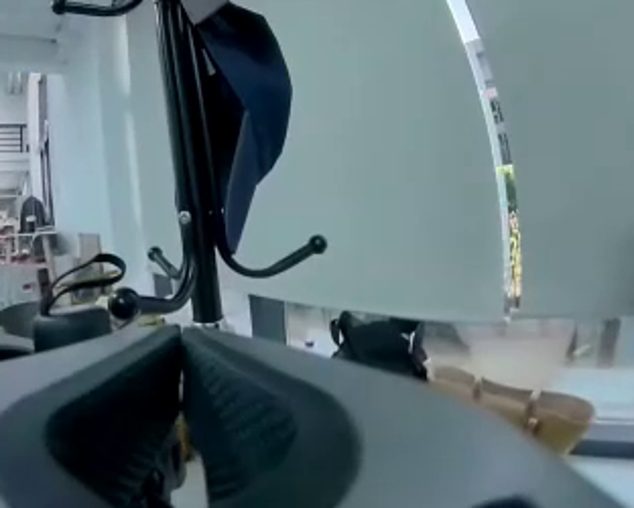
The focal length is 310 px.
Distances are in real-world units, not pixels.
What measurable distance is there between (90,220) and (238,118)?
6.805 ft

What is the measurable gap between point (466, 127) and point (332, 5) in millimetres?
488

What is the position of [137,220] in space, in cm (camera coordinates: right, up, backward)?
(-105.9, 17.2, -161.9)

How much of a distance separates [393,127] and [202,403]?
772mm

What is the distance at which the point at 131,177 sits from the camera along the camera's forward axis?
5.116 feet

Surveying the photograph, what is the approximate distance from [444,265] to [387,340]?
0.235 meters

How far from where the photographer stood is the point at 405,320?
873mm

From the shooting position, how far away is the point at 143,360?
82 mm

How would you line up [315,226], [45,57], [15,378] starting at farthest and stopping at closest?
[45,57] → [315,226] → [15,378]

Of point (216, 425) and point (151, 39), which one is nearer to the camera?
point (216, 425)

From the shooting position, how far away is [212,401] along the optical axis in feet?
0.312

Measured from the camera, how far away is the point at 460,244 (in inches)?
28.94

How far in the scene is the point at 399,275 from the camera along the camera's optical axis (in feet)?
2.731

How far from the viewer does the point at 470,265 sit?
732mm

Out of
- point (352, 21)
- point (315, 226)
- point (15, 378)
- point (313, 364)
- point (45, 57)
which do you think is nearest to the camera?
point (15, 378)

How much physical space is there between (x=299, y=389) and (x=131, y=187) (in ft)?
6.188

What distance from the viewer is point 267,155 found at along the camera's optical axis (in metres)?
0.274

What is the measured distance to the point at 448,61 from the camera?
637 mm

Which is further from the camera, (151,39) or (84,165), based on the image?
(84,165)

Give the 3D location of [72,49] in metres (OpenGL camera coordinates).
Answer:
(-1.866, 1.643, -1.555)

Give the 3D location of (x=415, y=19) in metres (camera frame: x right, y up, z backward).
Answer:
(0.279, 0.524, -0.637)

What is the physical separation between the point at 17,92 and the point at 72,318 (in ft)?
13.231

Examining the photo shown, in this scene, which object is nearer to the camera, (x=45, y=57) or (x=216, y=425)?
(x=216, y=425)
